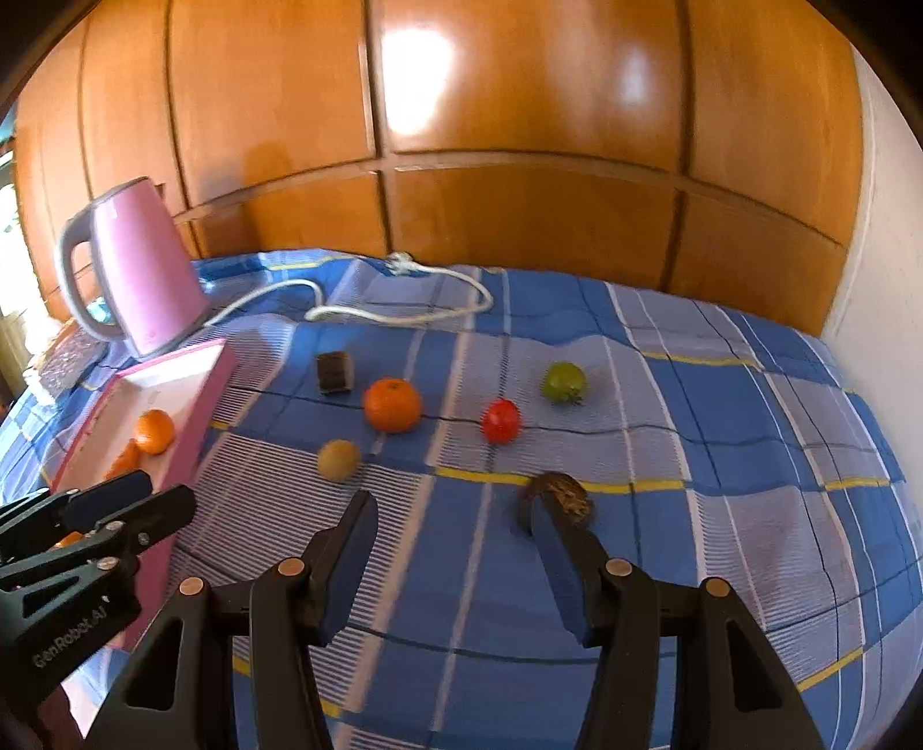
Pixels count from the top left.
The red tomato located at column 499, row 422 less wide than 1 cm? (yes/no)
No.
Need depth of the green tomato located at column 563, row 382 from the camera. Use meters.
0.243 m.
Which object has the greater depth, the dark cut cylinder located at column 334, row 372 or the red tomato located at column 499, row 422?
The dark cut cylinder.
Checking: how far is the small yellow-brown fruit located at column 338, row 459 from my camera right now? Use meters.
0.204 m.
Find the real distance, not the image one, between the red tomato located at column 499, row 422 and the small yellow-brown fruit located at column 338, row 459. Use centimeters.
10.2 cm.
